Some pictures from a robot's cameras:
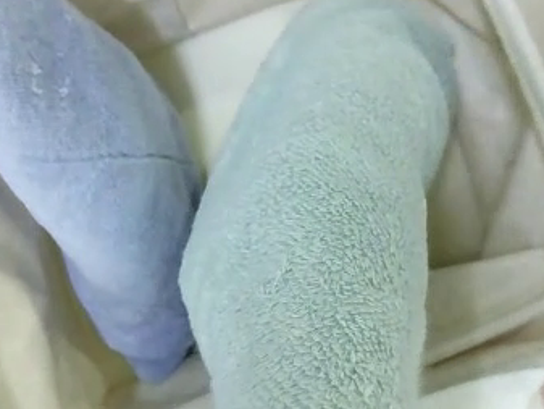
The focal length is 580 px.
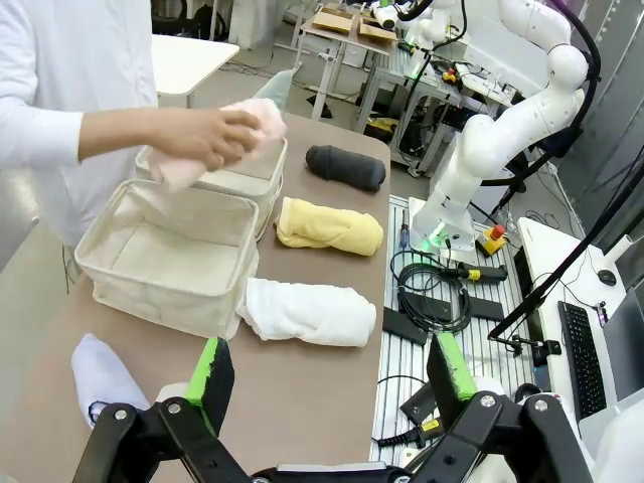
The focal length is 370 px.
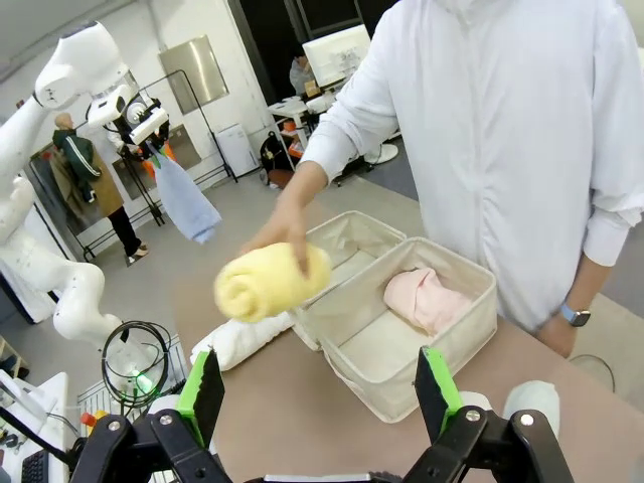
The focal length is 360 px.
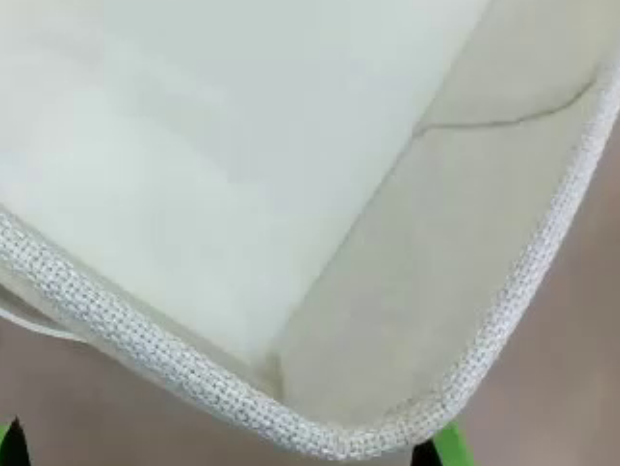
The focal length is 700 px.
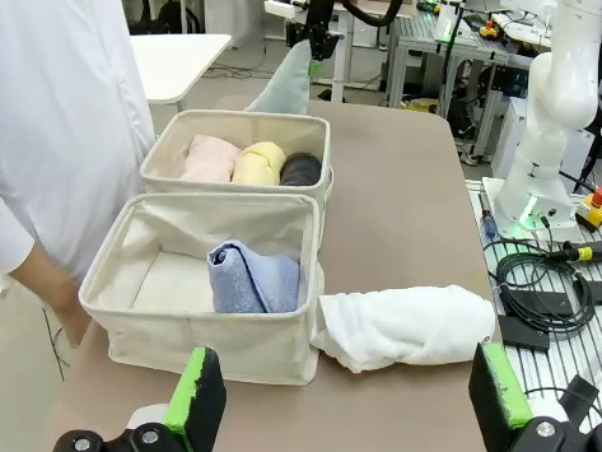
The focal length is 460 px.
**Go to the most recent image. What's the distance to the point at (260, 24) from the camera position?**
That's 161.1in.

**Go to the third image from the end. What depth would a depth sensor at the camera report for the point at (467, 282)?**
About 25.2in from the camera.

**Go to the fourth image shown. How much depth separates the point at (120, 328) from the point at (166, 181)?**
Close to 5.5in.

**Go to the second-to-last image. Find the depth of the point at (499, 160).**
Looks like 7.4in.

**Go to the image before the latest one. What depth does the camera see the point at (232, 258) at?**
Maybe 10.1in.

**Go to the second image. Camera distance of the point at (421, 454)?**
25.8in or so.

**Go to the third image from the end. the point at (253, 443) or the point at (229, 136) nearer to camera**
The point at (253, 443) is closest.

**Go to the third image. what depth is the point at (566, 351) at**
I'd say 22.5in.

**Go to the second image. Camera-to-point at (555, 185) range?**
Approximately 127.0in.

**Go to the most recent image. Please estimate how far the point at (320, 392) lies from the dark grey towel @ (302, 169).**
Around 14.5in.

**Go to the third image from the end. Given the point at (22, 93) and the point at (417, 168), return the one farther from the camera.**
The point at (22, 93) is deeper.

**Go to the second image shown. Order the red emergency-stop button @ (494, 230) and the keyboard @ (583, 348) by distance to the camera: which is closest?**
The keyboard.

